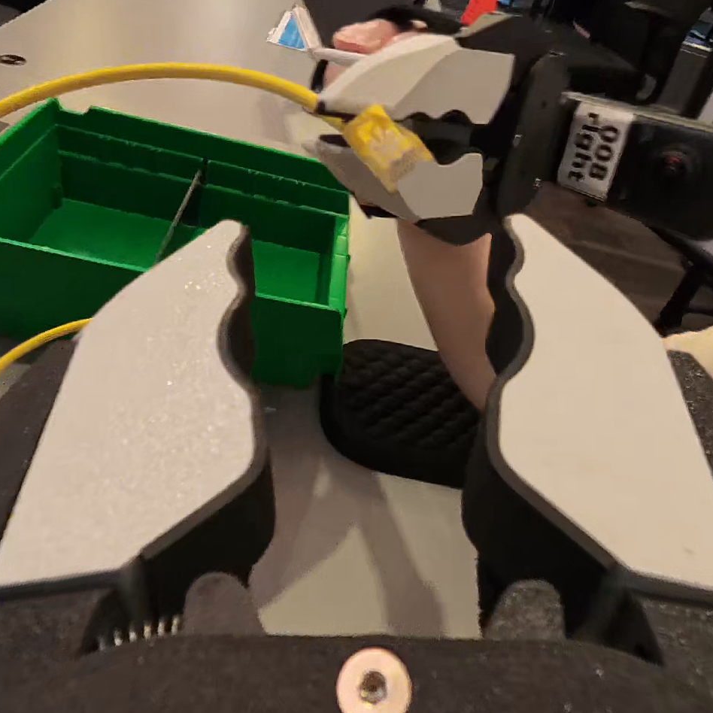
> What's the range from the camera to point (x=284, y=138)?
0.858 m, roughly.
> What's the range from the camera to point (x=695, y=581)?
0.065 m, roughly.
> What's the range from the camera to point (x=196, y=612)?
0.062 m, roughly.
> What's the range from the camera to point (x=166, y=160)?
0.562 m, roughly.
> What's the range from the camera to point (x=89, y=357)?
0.090 m, roughly.
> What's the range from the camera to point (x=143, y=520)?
0.070 m, roughly.
